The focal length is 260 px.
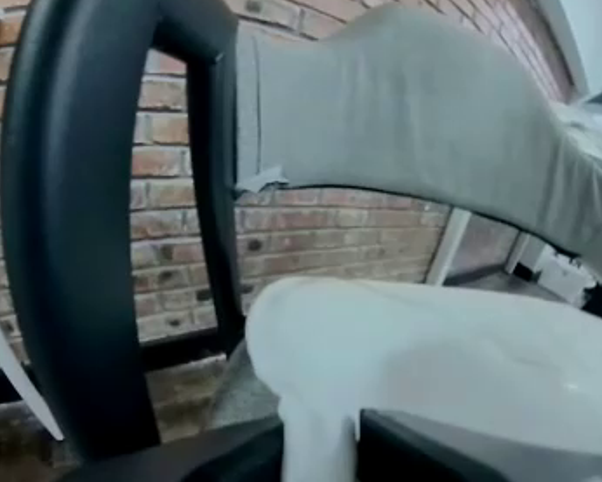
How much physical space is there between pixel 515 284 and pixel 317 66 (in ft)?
6.48

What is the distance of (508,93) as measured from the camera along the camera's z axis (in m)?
0.29

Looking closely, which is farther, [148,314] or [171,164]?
[148,314]

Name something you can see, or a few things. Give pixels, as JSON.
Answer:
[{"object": "cushion", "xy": [467, 369]}]

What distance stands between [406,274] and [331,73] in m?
0.88

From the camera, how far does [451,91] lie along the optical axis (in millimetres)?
296

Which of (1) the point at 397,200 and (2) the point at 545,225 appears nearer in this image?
(2) the point at 545,225

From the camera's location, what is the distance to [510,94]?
11.33 inches

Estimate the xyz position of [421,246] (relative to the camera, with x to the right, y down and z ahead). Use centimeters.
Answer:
(46.4, 1.1, 94.7)

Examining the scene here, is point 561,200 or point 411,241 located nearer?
point 561,200

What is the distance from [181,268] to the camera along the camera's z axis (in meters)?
0.54

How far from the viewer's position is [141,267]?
0.50 m

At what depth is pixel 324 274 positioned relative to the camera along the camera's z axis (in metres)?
0.75

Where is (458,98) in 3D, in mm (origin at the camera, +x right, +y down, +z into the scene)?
(200, -197, 298)

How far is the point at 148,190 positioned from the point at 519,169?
0.60 metres

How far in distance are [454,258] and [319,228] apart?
2.768ft

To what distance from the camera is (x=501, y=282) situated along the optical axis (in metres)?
1.44

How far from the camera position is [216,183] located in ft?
0.52
